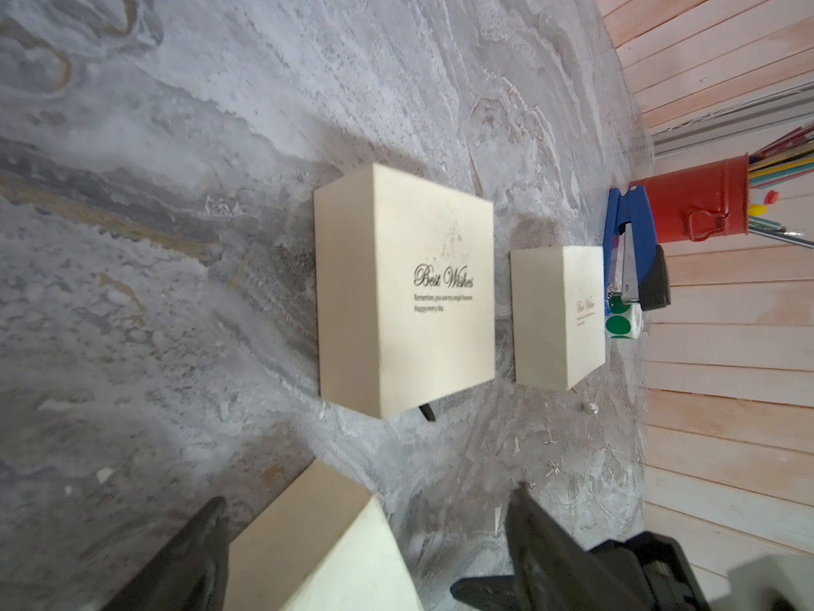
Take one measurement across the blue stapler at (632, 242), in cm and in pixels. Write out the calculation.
True span ≈ 13.3 cm
Edges: (628, 190), (638, 302)
Span in pixels = √((638 − 628)² + (302 − 190)²) = 112 px
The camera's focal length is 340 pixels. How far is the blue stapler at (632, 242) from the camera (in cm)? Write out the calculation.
Distance = focal length × true span ÷ span in pixels = 340 × 13.3 ÷ 112 = 40.4 cm
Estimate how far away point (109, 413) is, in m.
0.093
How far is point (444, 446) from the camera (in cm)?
19.5
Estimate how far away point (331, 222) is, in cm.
12.8
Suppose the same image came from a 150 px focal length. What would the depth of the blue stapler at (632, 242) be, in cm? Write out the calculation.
Distance = focal length × true span ÷ span in pixels = 150 × 13.3 ÷ 112 = 17.8 cm
